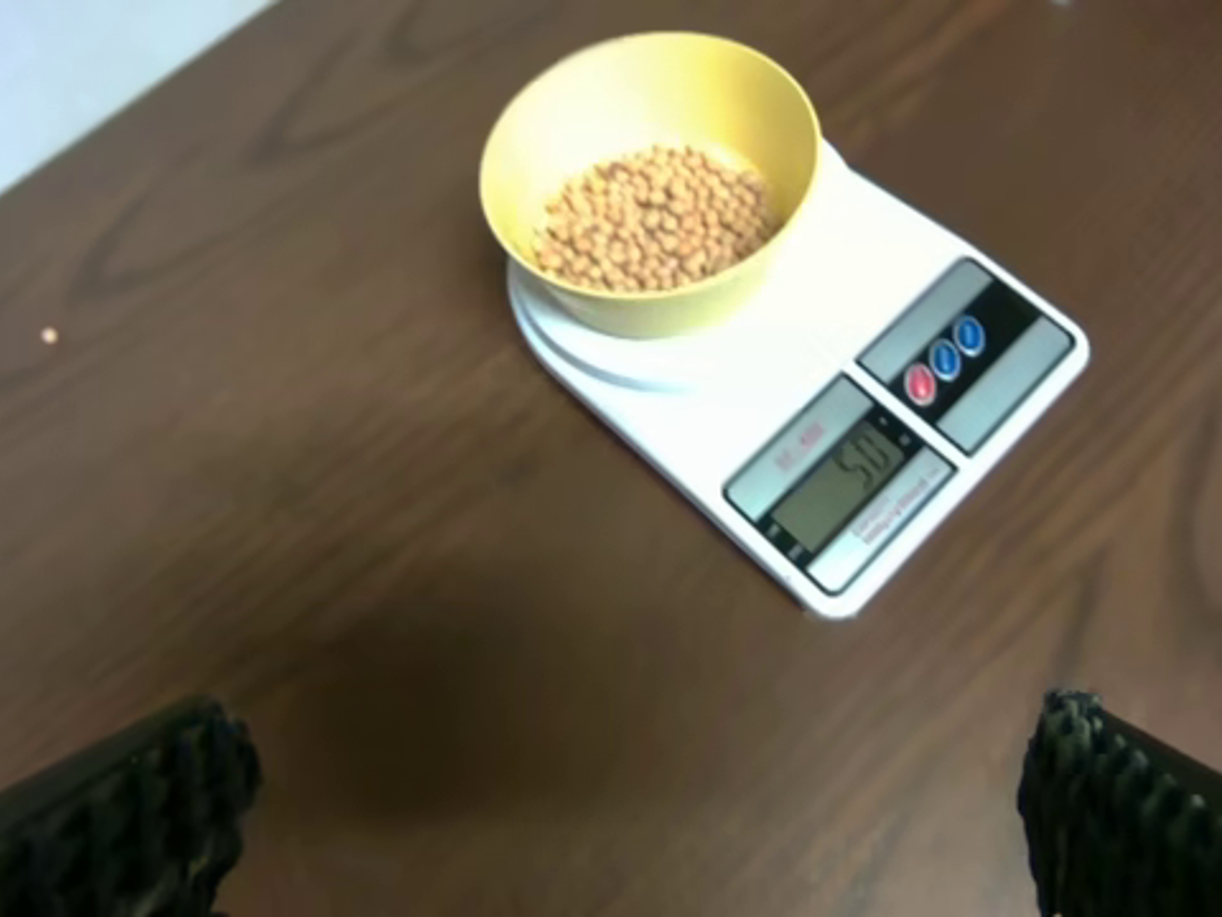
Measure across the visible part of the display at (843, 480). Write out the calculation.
Actual span ≈ 5.0 cm
Endpoints: (791, 533), (887, 438)
Apparent span = sqrt((887 - 791)^2 + (533 - 438)^2) = 135 px
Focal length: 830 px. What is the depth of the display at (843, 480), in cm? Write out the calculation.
Depth = focal length * actual span / apparent span = 830 * 5.0 / 135 = 30.7 cm
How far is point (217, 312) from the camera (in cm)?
38.6
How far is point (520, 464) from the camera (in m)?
0.33
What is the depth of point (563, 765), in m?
0.28
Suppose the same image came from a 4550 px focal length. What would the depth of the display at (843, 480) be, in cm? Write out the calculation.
Depth = focal length * actual span / apparent span = 4550 * 5.0 / 135 = 168.5 cm
